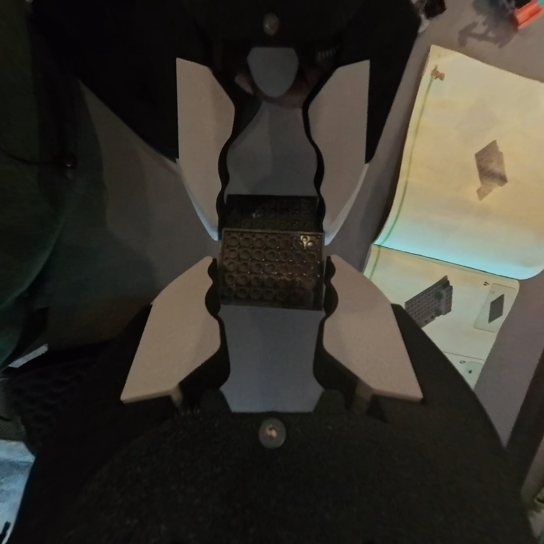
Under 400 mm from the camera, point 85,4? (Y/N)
Y.
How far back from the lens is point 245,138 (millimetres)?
219 mm.
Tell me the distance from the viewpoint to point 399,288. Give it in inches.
9.8 in.
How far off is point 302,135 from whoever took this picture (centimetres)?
22.1 cm.
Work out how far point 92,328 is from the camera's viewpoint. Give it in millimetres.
241 mm.
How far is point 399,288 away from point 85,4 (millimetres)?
371 mm.
